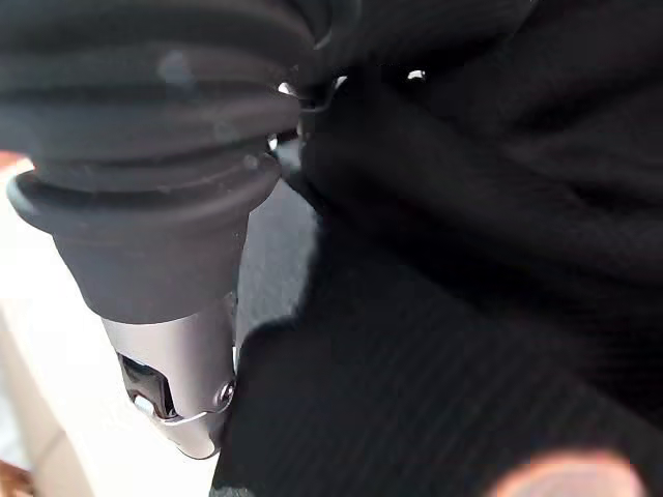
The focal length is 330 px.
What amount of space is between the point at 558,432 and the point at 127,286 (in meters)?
0.071

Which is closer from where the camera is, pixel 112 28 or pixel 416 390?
pixel 112 28

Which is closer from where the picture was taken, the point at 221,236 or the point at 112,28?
the point at 112,28

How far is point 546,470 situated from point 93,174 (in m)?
0.075

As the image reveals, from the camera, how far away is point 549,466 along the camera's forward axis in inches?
1.83

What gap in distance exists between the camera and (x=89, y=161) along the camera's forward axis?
4.2 cm

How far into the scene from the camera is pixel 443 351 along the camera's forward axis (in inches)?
2.36

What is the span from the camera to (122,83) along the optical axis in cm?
3.8

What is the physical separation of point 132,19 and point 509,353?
6.9cm

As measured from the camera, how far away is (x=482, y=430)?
0.051 m

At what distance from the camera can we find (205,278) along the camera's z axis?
0.190 feet

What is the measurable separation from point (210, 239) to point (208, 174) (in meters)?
0.010

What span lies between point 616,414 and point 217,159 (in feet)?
0.225

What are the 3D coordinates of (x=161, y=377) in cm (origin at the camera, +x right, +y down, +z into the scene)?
(-3.3, 2.4, 7.1)

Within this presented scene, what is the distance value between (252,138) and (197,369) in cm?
4.8

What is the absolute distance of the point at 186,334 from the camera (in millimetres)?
64

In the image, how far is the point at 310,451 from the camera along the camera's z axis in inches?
2.43

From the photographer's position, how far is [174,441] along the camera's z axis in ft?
0.270

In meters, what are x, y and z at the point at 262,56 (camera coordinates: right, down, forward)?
(-0.008, -0.030, 0.048)

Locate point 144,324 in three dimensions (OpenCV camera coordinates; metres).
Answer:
(-0.032, 0.011, 0.061)
